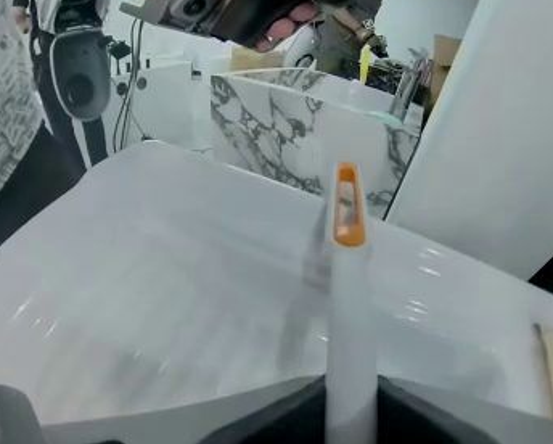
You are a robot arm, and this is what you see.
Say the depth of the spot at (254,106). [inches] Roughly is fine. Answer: The depth is 20 in.
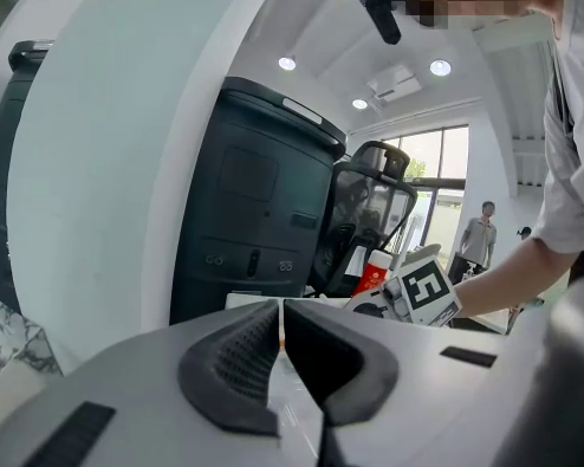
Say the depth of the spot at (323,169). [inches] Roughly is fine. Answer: The depth is 23 in.
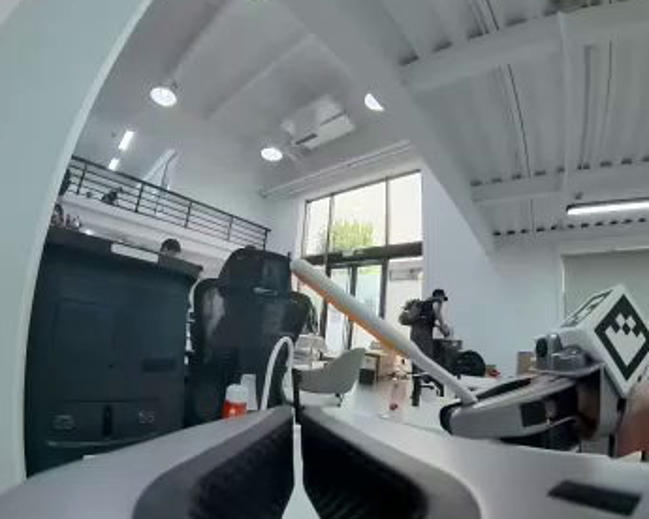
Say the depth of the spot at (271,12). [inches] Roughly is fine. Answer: The depth is 126 in.
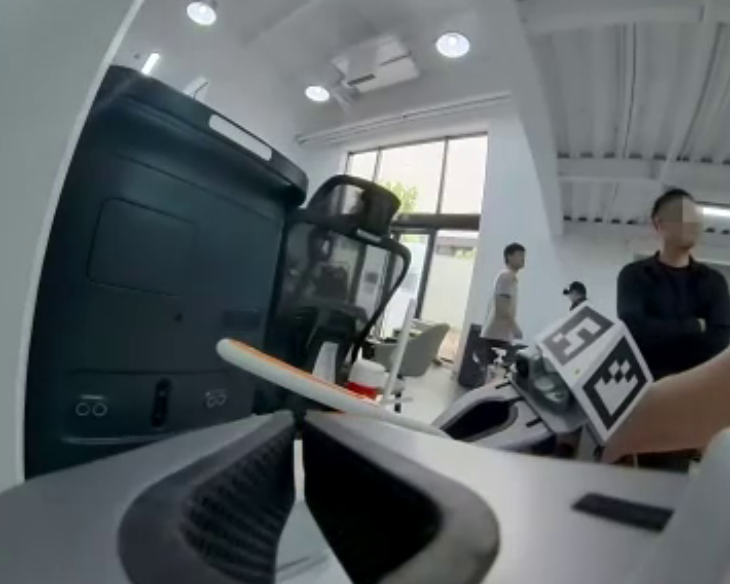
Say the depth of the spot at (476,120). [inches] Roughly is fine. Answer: The depth is 202 in.
